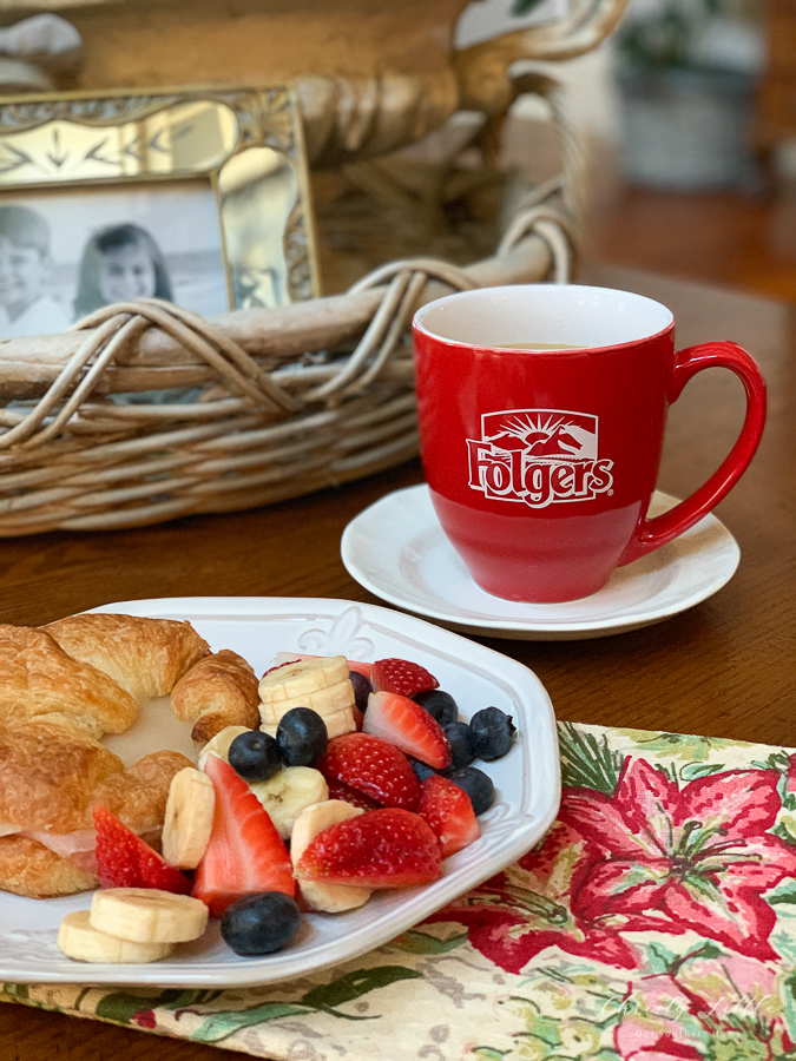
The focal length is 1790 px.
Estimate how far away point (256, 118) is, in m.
0.806
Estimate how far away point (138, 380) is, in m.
0.677
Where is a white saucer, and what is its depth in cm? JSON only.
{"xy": [458, 604], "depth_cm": 64.6}
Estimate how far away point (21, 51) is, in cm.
87.3
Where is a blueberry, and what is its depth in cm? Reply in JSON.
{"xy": [261, 923], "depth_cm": 46.9}
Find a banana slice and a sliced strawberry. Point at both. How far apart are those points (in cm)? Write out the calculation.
Banana slice: pixel (104, 943), depth: about 46.5 cm
Sliced strawberry: pixel (239, 845), depth: about 49.1 cm
Gap across the image: about 3.9 cm
Depth gap = 49.1 - 46.5 = 2.6 cm
Straight-line distance = sqrt(gap across the image^2 + depth gap^2) = sqrt(3.9^2 + 2.6^2) = 4.7 cm
